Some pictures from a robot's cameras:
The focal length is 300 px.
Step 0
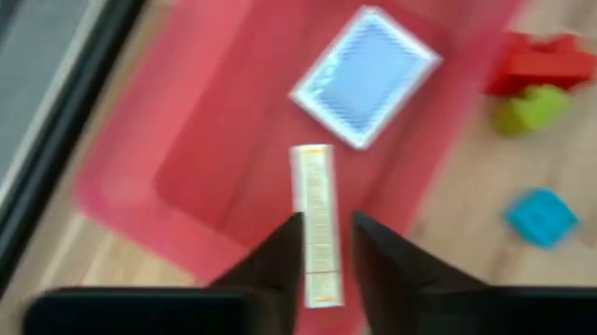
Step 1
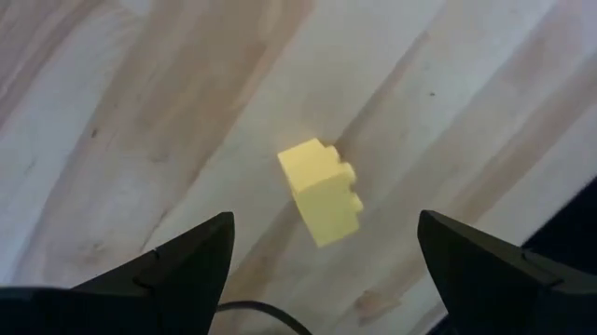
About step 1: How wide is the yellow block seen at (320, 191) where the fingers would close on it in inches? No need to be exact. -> roughly 1 inch
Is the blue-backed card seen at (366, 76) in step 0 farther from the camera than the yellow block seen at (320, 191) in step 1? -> yep
